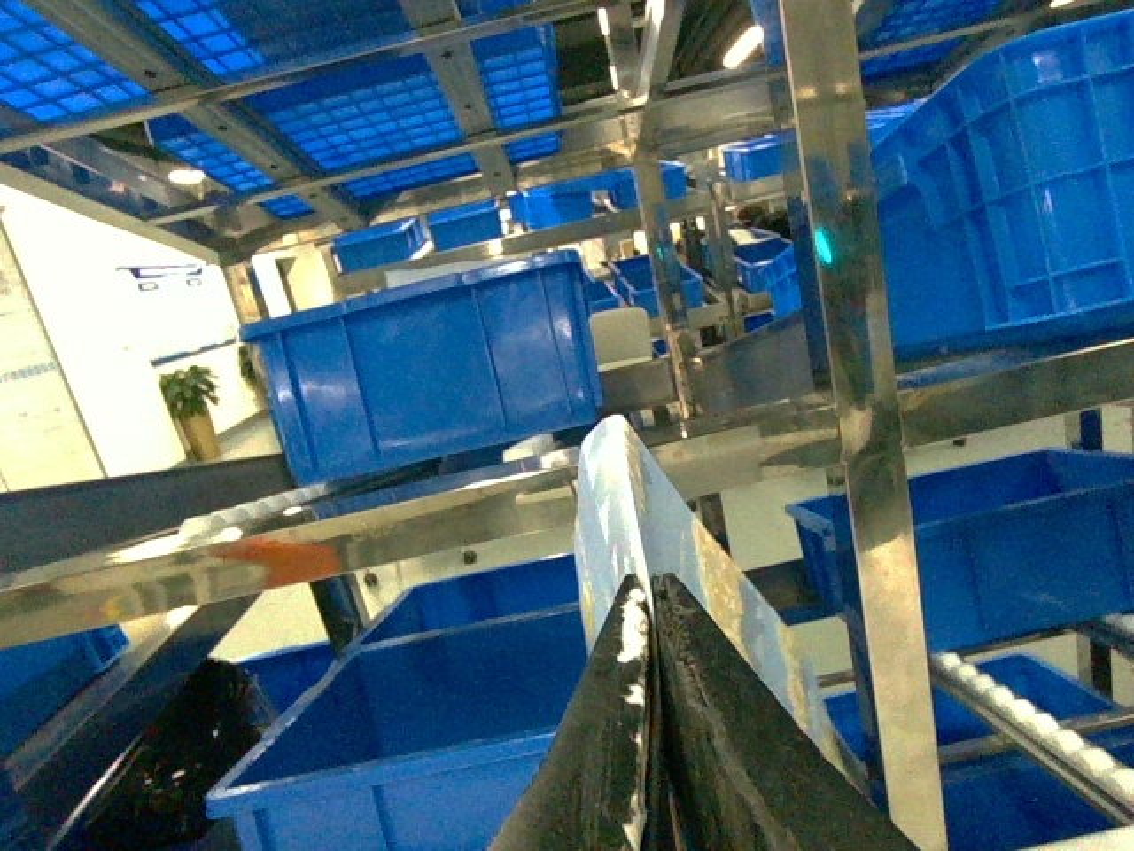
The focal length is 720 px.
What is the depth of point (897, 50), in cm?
86.7
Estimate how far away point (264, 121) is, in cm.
77.6
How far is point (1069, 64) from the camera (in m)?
0.394
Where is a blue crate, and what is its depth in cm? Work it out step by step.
Location: (450, 364)
Edge pixels: (271, 407), (589, 334)
Span in pixels = √((589 - 271)² + (407 - 334)²) = 326 px
Actual span ≈ 33.7 cm
Depth = focal length × actual span / span in pixels = 720 × 33.7 / 326 = 74.4 cm
